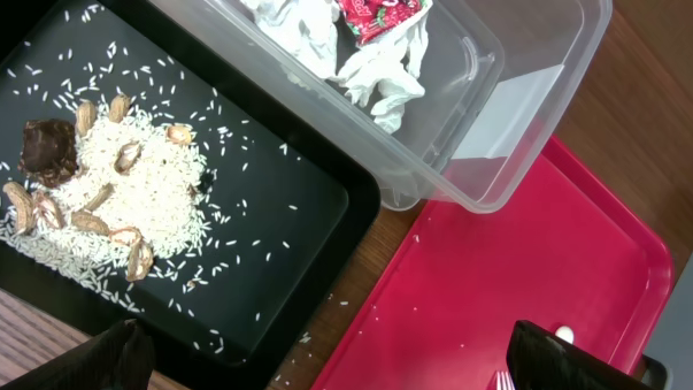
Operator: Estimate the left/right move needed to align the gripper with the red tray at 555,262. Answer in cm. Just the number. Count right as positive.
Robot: 22.4
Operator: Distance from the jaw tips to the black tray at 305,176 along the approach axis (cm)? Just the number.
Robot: 20.6
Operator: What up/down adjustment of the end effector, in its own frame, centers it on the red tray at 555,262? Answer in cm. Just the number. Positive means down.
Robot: 13.9
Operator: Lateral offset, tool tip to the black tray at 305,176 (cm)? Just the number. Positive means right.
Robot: -2.0
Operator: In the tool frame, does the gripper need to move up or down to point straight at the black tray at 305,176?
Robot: down
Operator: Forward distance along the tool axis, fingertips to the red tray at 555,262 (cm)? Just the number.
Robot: 23.7
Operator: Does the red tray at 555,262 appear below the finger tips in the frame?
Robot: no
